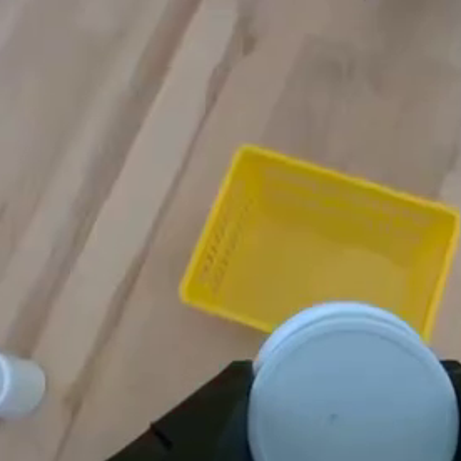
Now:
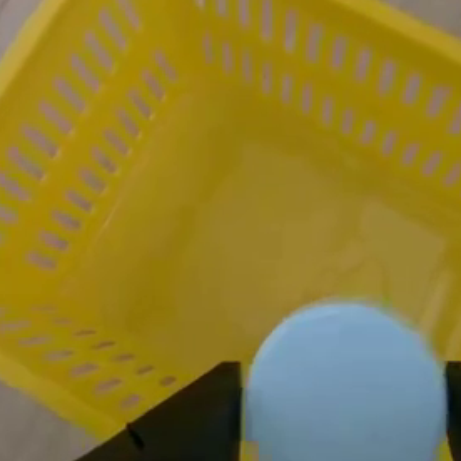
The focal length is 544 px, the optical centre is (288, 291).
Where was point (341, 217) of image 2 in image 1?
[344, 266]
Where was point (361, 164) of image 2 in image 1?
[349, 241]
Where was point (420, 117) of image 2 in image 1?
[371, 222]
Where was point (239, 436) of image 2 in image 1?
on the gripper
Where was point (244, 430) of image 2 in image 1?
on the gripper
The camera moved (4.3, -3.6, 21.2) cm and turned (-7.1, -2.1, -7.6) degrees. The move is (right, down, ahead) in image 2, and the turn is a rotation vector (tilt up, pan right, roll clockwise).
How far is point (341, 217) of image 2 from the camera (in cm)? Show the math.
Match in image 1: (344, 266)
Lens distortion: small
Without the rotation = (344, 266) rotated by (7.1, 2.1, 7.6) degrees = (372, 207)
Shift in x = 372 - 341 = 31 px
Pixels from centre = 372 - 288 = 84 px
Depth = (focal length × move right - pixels from centre × move ahead) / shift = (544 × 4.3 - 84 × 21.2) / 31 = (2339.2 - 1780.8) / 31 = 558.4 / 31 = 18.0 cm
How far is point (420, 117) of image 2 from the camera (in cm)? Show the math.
Match in image 1: (371, 222)
Lens distortion: small
Without the rotation = (371, 222) rotated by (7.1, 2.1, 7.6) degrees = (407, 165)
Shift in y = 165 - 117 = 48 px
Pixels from centre = 165 - 291 = -126 px
Depth = (focal length × move down - pixels from centre × move ahead) / shift = (544 × (-3.6) - (-126) × 21.2) / 48 = (-1958.4 - (-2671.2)) / 48 = 712.8 / 48 = 14.8 cm
